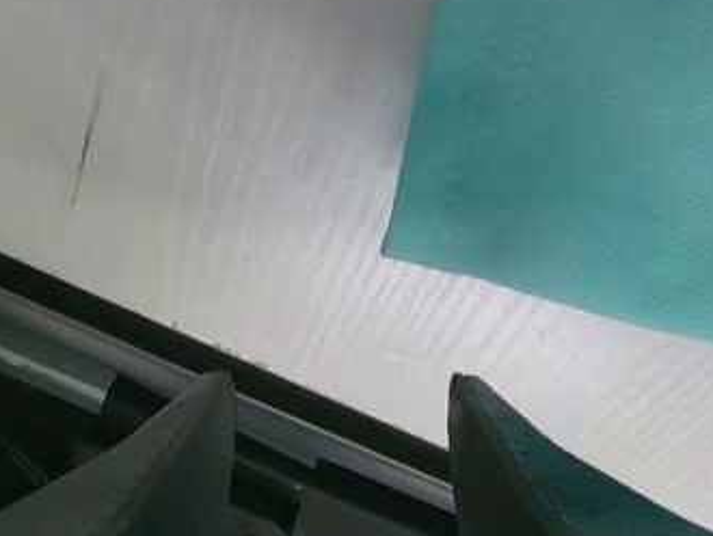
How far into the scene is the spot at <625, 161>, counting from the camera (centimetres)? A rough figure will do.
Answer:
15
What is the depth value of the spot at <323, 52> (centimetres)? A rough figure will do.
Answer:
15
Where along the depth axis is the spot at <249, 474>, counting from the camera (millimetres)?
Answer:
241
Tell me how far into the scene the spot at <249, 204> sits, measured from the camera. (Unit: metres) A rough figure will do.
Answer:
0.18
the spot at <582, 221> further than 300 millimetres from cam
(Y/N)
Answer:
N.
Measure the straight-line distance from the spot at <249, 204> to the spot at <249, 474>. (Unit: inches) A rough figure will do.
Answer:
4
